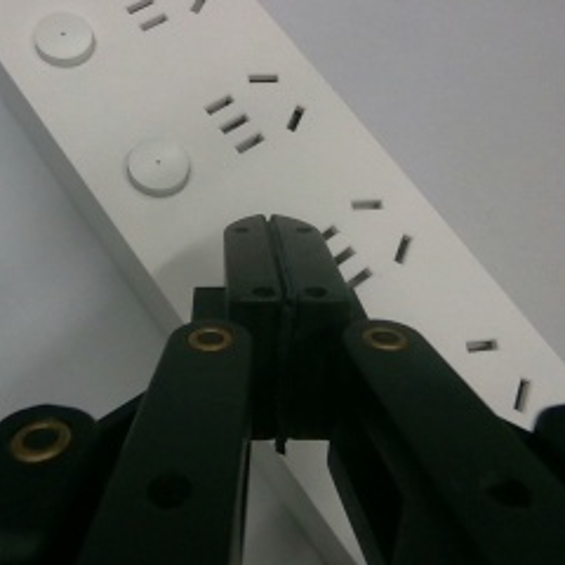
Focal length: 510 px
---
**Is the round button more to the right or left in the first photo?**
left

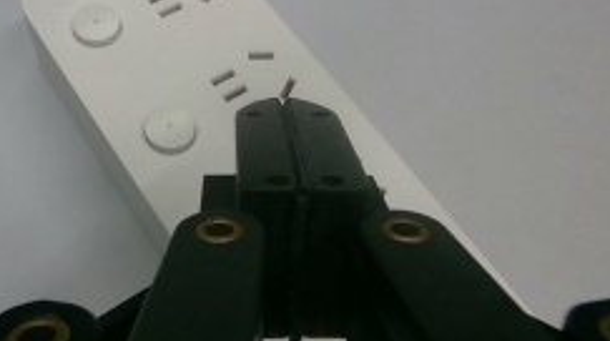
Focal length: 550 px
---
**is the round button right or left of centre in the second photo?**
left

